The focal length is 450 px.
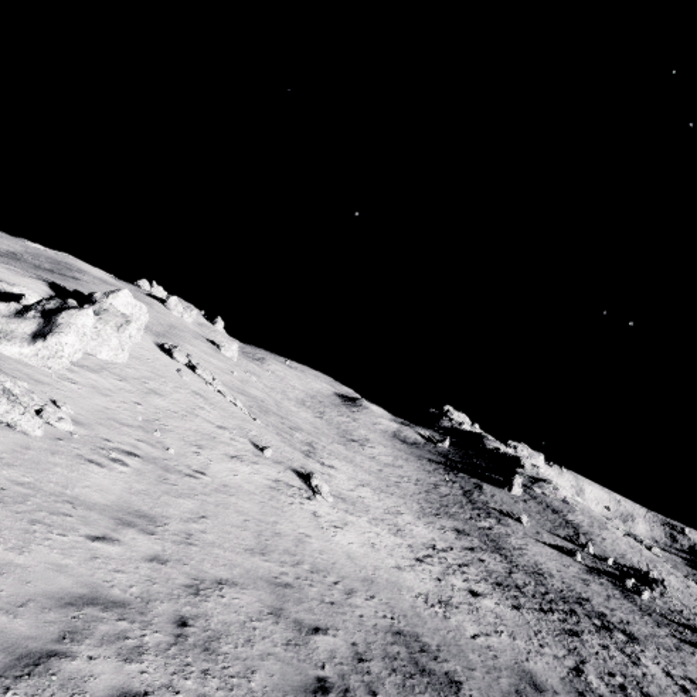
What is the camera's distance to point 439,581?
21.0 meters

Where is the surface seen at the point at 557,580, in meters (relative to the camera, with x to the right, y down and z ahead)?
(17.28, 19.33, 35.31)

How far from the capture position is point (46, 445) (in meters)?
11.2

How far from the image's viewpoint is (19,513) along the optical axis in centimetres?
808

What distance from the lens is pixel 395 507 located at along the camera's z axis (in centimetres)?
3499

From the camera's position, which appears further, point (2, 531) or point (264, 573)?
point (264, 573)

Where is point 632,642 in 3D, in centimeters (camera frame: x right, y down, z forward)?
(1730, 1803, 2553)

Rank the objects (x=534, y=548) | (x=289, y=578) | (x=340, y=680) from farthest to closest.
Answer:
1. (x=534, y=548)
2. (x=289, y=578)
3. (x=340, y=680)

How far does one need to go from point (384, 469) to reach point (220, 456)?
4020cm

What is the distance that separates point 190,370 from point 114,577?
21.1 metres

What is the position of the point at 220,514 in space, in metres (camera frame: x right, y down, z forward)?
(-3.98, 5.28, 13.94)

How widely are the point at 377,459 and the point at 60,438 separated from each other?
52.8m

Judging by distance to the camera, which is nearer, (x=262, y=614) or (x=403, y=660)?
(x=262, y=614)

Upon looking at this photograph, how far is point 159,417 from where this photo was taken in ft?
62.7

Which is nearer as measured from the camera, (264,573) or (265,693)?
(265,693)

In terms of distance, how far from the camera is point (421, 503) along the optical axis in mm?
44856

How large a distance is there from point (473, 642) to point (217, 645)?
1149 centimetres

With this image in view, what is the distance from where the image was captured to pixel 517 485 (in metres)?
72.3

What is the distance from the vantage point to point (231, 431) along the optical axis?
23439 millimetres

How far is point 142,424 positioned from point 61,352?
12.1 ft

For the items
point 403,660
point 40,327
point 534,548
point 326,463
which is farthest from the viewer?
point 534,548

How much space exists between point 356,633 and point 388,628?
81.5 inches

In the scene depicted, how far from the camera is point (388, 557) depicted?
20.5 meters
